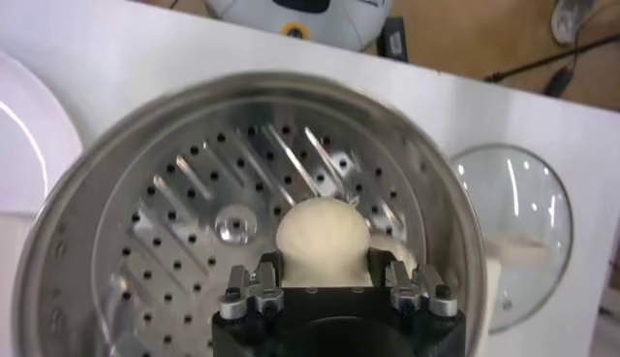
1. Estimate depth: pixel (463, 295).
Roughly 24.1 centimetres from the viewpoint.
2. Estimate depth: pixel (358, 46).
Roughly 92.7 centimetres from the viewpoint.
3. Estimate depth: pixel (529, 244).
Roughly 40.7 centimetres from the viewpoint.
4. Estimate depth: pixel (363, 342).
Roughly 12.5 centimetres from the viewpoint.
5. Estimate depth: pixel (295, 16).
Roughly 88.8 centimetres from the viewpoint.
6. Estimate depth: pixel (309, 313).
Roughly 14.7 centimetres from the viewpoint.
